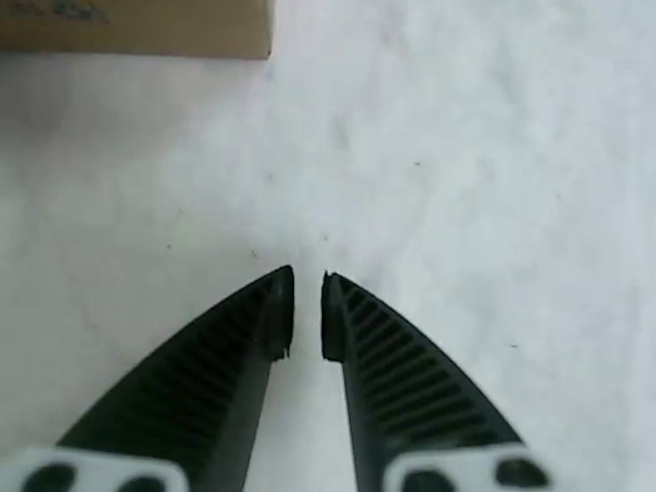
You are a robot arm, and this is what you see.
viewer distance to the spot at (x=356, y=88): 161 mm
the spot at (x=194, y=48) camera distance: 152 mm
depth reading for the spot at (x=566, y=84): 163 mm
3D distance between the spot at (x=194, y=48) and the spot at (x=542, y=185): 105 mm
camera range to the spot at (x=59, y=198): 157 mm
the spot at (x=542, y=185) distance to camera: 161 mm
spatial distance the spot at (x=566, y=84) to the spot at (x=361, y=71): 60 mm
